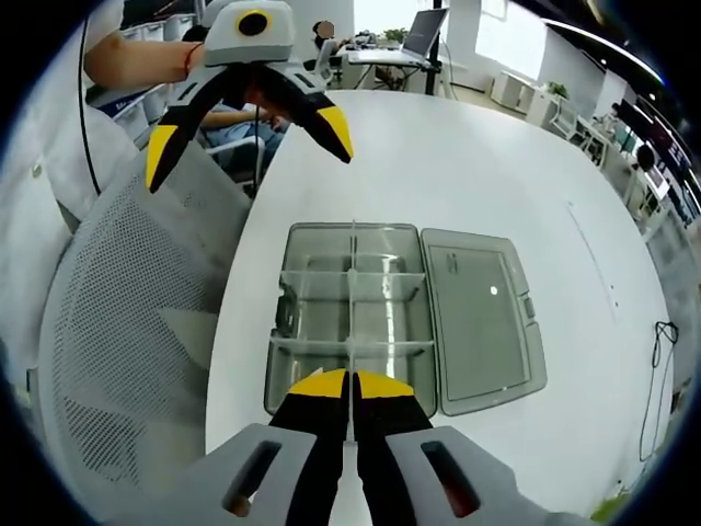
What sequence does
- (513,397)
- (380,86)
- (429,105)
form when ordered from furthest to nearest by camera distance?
(380,86) > (429,105) > (513,397)

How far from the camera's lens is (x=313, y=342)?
0.146 meters

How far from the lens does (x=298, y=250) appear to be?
209 mm

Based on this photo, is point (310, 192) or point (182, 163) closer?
point (182, 163)

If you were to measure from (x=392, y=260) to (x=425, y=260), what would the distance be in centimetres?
5.0

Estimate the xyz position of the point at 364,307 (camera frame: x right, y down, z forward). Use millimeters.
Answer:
(12, 36, 209)

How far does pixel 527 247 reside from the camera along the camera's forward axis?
0.246 metres

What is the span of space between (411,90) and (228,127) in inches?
78.73

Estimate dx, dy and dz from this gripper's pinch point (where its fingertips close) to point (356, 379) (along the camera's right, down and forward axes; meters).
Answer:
(-0.002, -0.008, -0.022)

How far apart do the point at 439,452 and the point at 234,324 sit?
0.679 ft

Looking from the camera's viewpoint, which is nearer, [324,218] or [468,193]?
[324,218]

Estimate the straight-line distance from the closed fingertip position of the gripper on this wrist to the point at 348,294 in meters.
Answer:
0.086

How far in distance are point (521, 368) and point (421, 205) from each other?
0.222 metres

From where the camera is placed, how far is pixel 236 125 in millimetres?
786

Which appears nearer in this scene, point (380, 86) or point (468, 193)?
point (468, 193)

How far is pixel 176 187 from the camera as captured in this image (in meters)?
0.191

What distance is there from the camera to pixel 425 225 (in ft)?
0.859

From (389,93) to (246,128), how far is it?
612 millimetres

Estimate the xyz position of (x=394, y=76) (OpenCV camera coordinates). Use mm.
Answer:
(550, -2434, 2158)

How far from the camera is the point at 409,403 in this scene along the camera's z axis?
0.075m

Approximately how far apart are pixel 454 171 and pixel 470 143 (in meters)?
0.147

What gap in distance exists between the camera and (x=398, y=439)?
0.053 meters

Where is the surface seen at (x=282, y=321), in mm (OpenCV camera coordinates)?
(-51, 39, 162)

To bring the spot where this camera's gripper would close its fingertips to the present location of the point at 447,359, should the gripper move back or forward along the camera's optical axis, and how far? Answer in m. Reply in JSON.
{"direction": "forward", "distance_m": 0.031}

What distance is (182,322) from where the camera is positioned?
18.7 centimetres

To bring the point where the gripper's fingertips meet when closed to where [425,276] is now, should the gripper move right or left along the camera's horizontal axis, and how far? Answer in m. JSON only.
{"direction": "right", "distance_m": 0.055}

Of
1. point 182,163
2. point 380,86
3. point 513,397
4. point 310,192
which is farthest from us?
point 380,86
